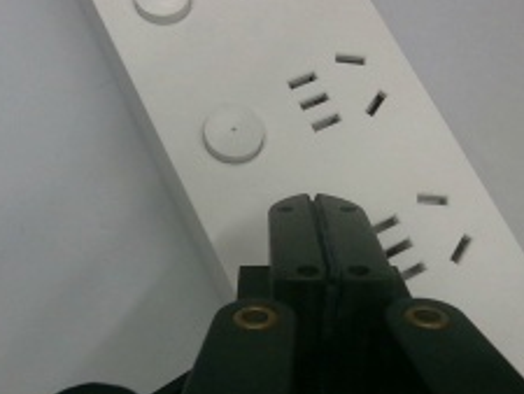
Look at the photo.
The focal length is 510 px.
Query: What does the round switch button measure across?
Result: 0.014 m wide.
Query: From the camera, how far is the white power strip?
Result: Estimated at 0.126 m.
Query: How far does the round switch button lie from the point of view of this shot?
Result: 0.122 m from the camera.
